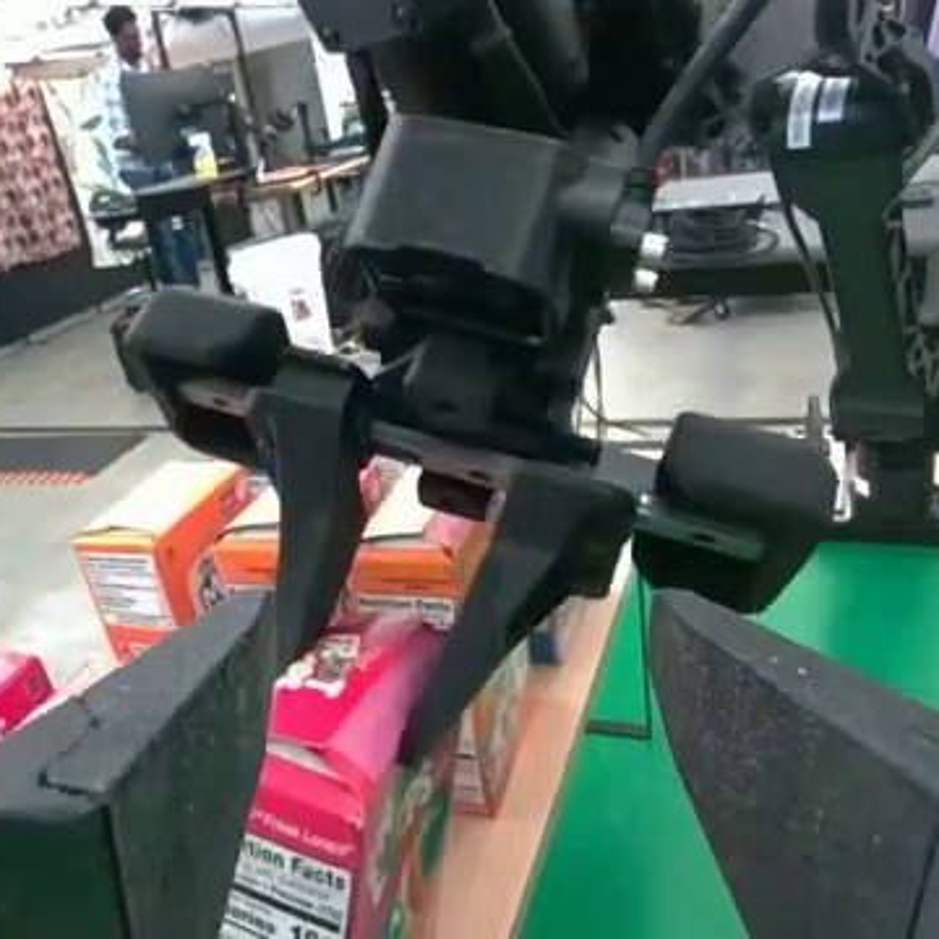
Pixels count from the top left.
Q: Need the vertical delta between the gripper's pointing axis and the red box at (342, 846) in tool coordinates. In meters, please. A rough figure will do. Tell me briefly.
A: Approximately 0.08m down.
Q: What distance lies between the orange box at (147, 543) and the tips of the gripper (meters)? A rough figure will do. Tell me briefly.
A: Around 0.24m, I'd say.
Q: I'm aiming for the red box at (342, 846): left or right from here? Tell me briefly.
A: That's left.
Q: Compute the depth of the red box at (342, 846) in camera coordinates. In meters, please. A rough figure will do. Tell me briefly.
A: Somewhere near 0.18m.
